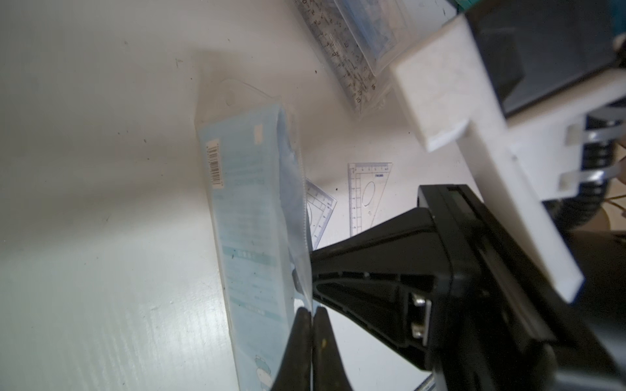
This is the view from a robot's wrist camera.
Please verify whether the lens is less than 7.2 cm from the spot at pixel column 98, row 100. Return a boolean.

false

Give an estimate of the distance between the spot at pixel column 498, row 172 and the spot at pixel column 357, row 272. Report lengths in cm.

The real-world distance between the spot at pixel column 498, row 172 and the spot at pixel column 357, row 272 is approximately 7 cm.

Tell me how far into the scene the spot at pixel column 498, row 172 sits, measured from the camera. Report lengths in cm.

Along the camera's viewing axis, the spot at pixel column 498, row 172 is 7 cm out.

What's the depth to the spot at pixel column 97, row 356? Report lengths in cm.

From where the picture was taken, the spot at pixel column 97, row 356 is about 14 cm away.

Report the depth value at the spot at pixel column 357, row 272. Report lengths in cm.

From the lens, the spot at pixel column 357, row 272 is about 11 cm away.

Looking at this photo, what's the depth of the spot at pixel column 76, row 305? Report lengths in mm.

Looking through the camera, the spot at pixel column 76, row 305 is about 133 mm away.

